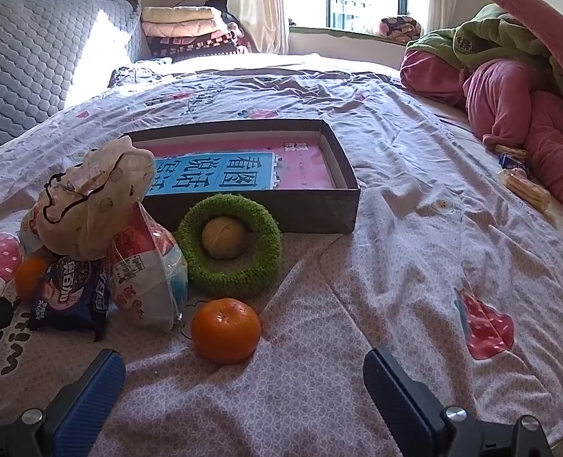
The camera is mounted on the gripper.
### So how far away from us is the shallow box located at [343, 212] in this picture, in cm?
23.6 cm.

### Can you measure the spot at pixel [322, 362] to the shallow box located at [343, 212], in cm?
12.3 cm.

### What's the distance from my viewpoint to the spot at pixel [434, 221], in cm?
27.6 cm.

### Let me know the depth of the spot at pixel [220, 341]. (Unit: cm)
14.4 cm.

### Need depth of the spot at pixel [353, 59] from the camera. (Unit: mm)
2564 mm.

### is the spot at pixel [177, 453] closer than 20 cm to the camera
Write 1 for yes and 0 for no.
1

